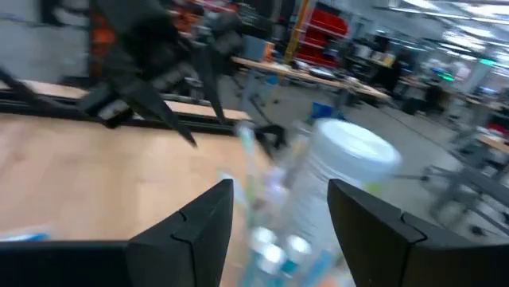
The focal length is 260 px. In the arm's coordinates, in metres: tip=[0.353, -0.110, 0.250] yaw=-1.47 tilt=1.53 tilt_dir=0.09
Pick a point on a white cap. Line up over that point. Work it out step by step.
White cap: at (271, 260)
Where the gripper would land: below the picture
Error right in the picture: about 0.049 m
Error up in the picture: about 0.110 m
Picture right, in the arm's axes = (cos(yaw), sin(yaw)) = (cos(-1.47), sin(-1.47)) = (0.101, -0.995)
Picture up, in the arm's axes = (-sin(yaw), cos(yaw)) = (0.995, 0.101)
Move = error right * picture right + error up * picture up = 0.049 * (0.101, -0.995) + 0.110 * (0.995, 0.101) = (0.114, -0.038) m
Goal = tip + move = (0.353, -0.110) + (0.114, -0.038) = (0.467, -0.148) m
Distance to move = sqrt(0.114^2 + (-0.038)^2) = 0.120 m
Already lined up (within 0.02 m)? 0.120 >= 0.02, so no
